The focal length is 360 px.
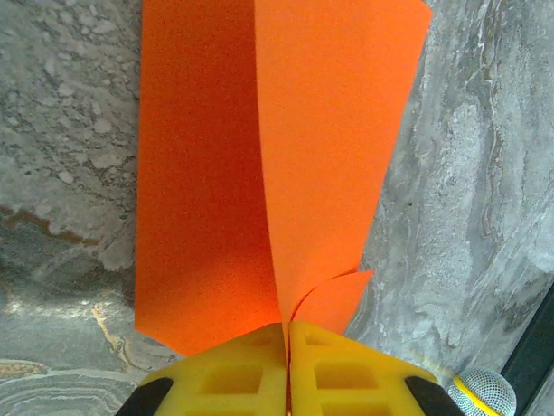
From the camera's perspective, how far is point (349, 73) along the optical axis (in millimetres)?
108

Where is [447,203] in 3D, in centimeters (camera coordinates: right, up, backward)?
(9.2, 0.2, -19.0)

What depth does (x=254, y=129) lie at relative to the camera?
9.3 cm

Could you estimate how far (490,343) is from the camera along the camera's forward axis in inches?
14.57

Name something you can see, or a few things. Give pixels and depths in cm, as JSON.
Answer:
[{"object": "paper", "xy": [260, 154], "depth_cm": 9.7}]

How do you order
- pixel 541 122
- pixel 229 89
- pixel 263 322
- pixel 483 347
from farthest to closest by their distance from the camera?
pixel 483 347 → pixel 541 122 → pixel 263 322 → pixel 229 89

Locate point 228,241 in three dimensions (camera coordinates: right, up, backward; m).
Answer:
(-0.014, -0.010, -0.100)

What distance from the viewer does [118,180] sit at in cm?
8.4

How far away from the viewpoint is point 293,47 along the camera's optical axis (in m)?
0.093

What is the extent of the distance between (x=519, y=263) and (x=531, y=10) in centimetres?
23.6

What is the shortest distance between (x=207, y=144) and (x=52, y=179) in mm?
34

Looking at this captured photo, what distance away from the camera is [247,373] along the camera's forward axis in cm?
7.1

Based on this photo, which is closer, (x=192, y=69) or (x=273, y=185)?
(x=192, y=69)

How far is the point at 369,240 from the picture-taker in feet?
0.515

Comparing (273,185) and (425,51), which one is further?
(425,51)

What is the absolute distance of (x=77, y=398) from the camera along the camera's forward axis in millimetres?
99

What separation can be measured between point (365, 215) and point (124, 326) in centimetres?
9.4

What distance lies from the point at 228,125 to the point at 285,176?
0.025 meters
